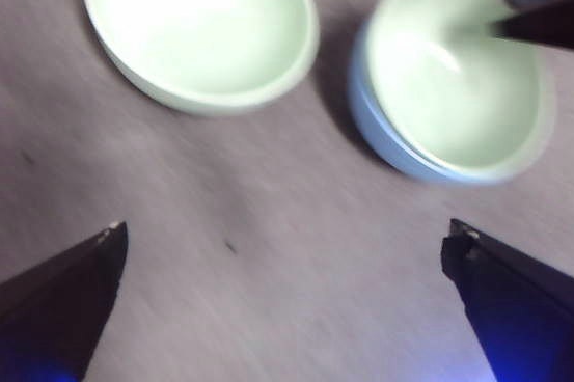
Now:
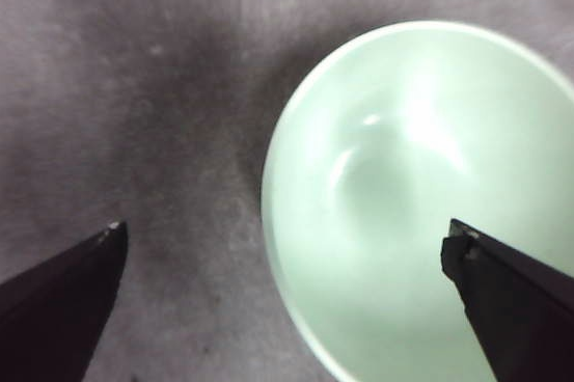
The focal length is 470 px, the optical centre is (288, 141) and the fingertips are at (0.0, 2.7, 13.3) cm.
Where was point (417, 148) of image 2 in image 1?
[193, 4]
